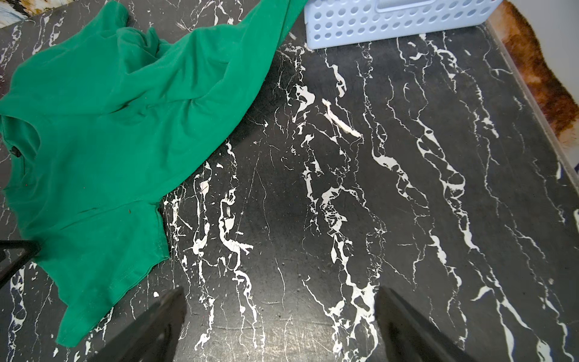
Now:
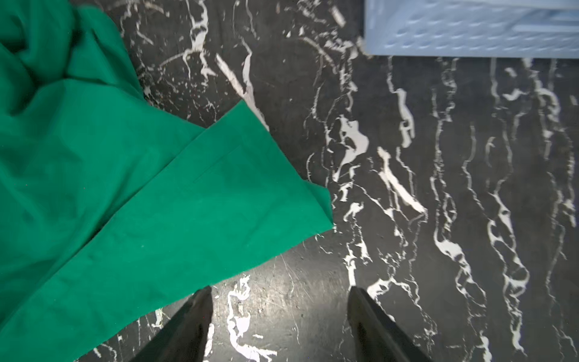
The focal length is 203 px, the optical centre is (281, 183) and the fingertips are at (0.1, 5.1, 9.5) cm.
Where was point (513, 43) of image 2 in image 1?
[394, 23]
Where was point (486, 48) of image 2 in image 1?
[380, 30]
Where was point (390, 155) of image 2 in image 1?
[330, 103]
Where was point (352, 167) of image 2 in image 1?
[305, 113]
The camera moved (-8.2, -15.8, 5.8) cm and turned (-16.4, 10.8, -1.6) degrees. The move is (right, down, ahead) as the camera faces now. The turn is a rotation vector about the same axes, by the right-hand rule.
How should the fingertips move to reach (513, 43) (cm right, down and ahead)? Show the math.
Match in image 1: (394, 23)
Lens distortion: small
Corrected for the turn = (394, 23) rotated by (16.4, -10.8, 1.6) degrees = (381, -72)
Disparity in x = 381 - 513 = -132 px
Pixels from centre = 381 - 281 = 100 px
Depth = (focal length * move right - pixels from centre * move ahead) / disparity = (203 * (-8.2) - 100 * 5.8) / (-132) = (-1664.6 - 580) / (-132) = -2244.6 / (-132) = 17.0 cm
Right of the camera: about 19.5 cm
Down from the camera: about -10.9 cm
Offset = (right, down, depth) - fingertips = (19.5, -10.9, 17.0) - (0.1, 5.1, 9.5) = (19.4, -16.0, 7.5) cm
Is that point where the fingertips would close? no
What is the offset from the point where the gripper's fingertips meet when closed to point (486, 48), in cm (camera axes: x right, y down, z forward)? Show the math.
Match in image 1: (380, 30)
Lens distortion: small
Corrected for the turn = (380, 30) rotated by (16.4, -10.8, 1.6) degrees = (364, -65)
Disparity in x = 364 - 486 = -122 px
Pixels from centre = 364 - 281 = 83 px
Depth = (focal length * move right - pixels from centre * move ahead) / disparity = (203 * (-8.2) - 83 * 5.8) / (-122) = (-1664.6 - 481.4) / (-122) = -2146 / (-122) = 17.6 cm
Right of the camera: about 17.9 cm
Down from the camera: about -11.0 cm
Offset = (right, down, depth) - fingertips = (17.9, -11.0, 17.6) - (0.1, 5.1, 9.5) = (17.8, -16.1, 8.1) cm
Is that point where the fingertips would close? no
